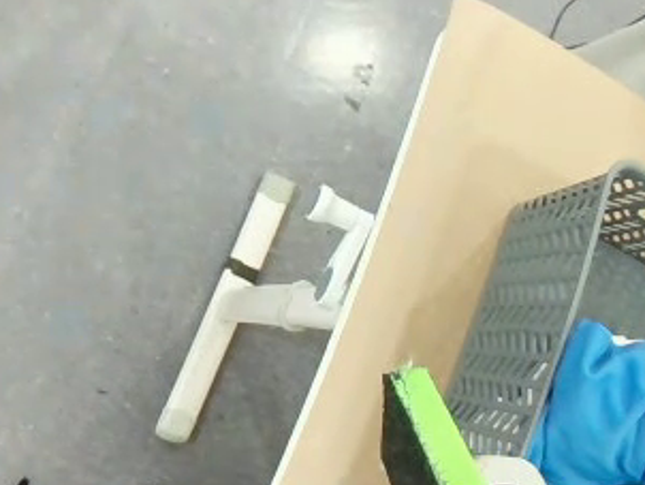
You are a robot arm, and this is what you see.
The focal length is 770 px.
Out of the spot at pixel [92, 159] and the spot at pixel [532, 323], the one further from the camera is the spot at pixel [92, 159].
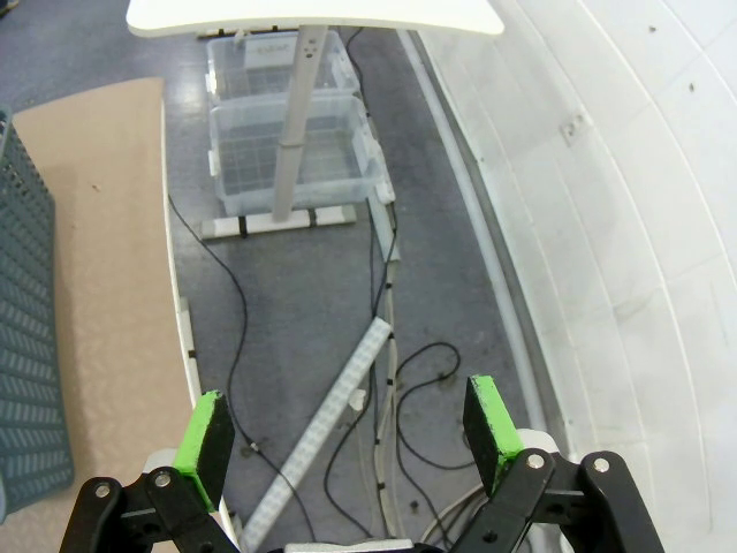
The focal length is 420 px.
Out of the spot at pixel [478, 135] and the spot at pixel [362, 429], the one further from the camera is the spot at pixel [478, 135].
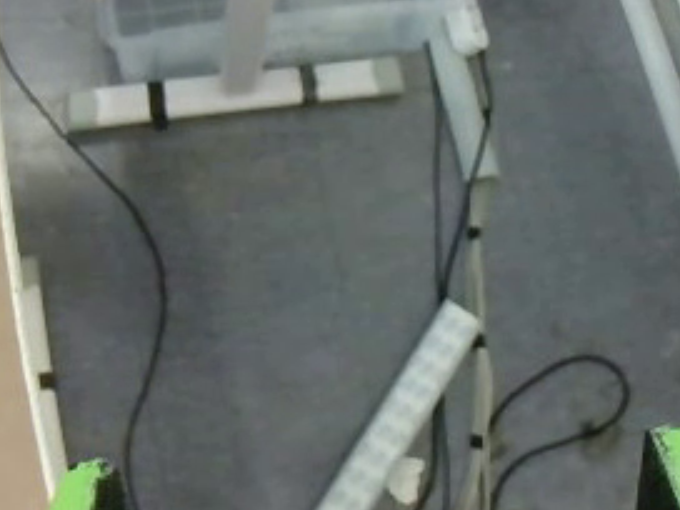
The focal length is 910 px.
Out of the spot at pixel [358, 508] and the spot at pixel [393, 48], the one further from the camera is the spot at pixel [393, 48].
